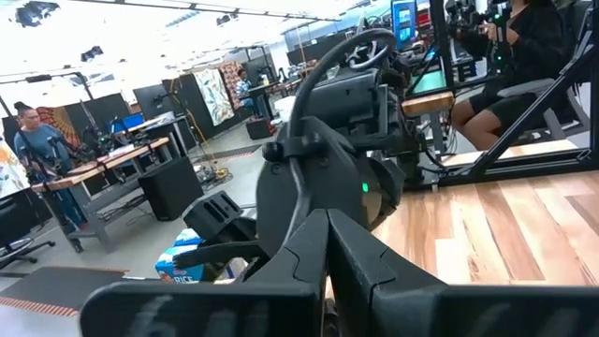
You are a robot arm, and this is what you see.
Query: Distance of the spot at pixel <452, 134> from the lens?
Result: 1.81 meters
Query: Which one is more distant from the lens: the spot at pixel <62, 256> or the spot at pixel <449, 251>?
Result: the spot at pixel <62, 256>
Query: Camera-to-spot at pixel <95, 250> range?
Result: 3.34 meters
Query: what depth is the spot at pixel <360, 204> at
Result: 0.15 meters
